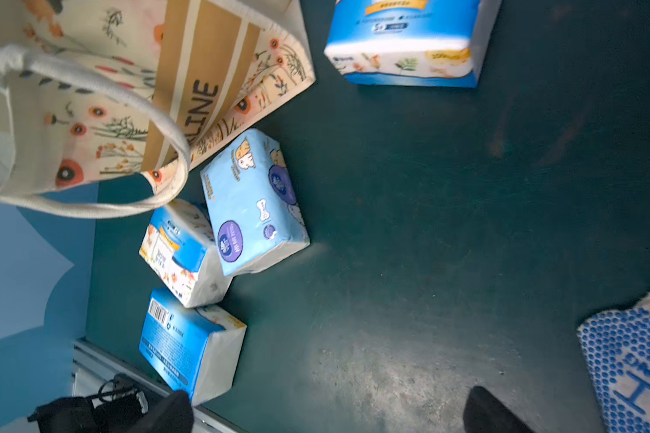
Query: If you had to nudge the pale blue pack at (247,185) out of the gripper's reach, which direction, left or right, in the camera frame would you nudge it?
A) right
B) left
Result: B) left
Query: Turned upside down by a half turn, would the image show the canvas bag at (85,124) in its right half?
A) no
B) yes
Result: B) yes
